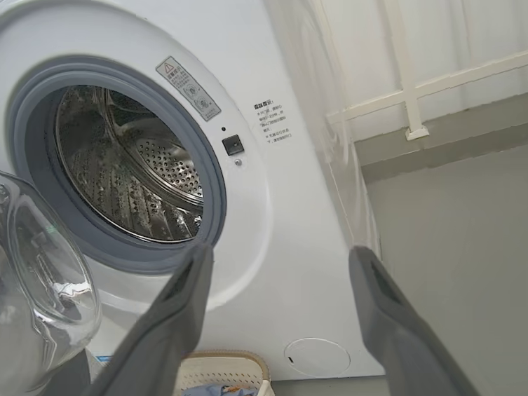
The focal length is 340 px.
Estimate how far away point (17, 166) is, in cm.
46.3
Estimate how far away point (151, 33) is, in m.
0.342
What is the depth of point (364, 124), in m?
1.085
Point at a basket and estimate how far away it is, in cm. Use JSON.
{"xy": [210, 368], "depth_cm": 56.8}
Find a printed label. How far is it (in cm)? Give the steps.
Position in the image: (169, 68)
Edges: (162, 61), (215, 115)
Size in pixels = sqrt((215 - 162)^2 + (115 - 61)^2) = 76 px
Physical size: about 7.6 cm
Distance from the camera = focal length * physical size / size in pixels = 340 * 7.6 / 76 = 34.0 cm
